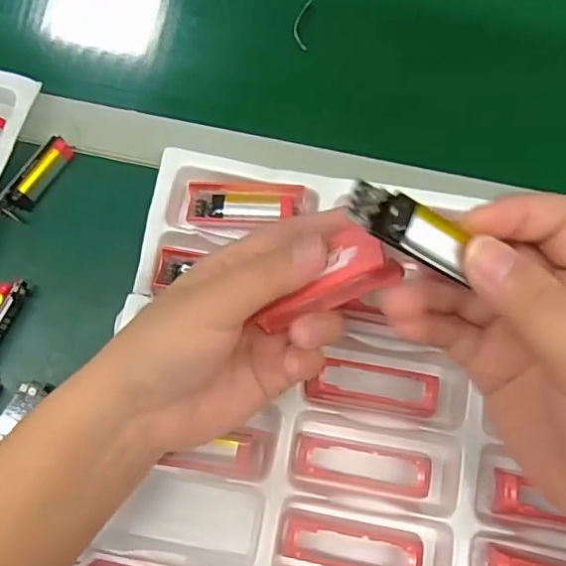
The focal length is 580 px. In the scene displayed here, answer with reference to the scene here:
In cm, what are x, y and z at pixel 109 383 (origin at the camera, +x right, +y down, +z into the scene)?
(-7.9, 4.6, 26.6)

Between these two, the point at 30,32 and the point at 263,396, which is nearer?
the point at 263,396

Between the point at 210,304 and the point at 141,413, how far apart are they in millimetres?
62

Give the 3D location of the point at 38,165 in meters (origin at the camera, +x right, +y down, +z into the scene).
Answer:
(-0.172, -0.083, 0.411)

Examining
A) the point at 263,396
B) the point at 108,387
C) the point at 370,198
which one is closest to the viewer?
the point at 370,198

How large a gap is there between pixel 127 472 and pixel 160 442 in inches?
0.97

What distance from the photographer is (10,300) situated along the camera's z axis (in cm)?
38.4

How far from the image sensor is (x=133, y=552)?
343 millimetres

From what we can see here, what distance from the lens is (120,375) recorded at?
0.265 meters

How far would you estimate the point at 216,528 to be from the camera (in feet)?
1.168

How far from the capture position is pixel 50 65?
1655mm

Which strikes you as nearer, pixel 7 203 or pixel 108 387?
pixel 108 387

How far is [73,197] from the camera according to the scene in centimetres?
43.0

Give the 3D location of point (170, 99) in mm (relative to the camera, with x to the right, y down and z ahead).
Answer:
(-311, -505, 1608)

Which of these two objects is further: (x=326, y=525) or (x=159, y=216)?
(x=159, y=216)

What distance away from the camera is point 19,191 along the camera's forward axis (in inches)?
15.90

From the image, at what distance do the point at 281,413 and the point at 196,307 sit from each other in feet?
0.428

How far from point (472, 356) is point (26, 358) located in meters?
0.295

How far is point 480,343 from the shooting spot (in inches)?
10.20

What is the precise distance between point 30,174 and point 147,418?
0.226 meters

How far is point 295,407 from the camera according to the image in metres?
0.360

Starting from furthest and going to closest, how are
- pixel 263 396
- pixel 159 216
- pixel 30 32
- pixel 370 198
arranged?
pixel 30 32
pixel 159 216
pixel 263 396
pixel 370 198

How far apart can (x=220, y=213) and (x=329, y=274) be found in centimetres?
16.0
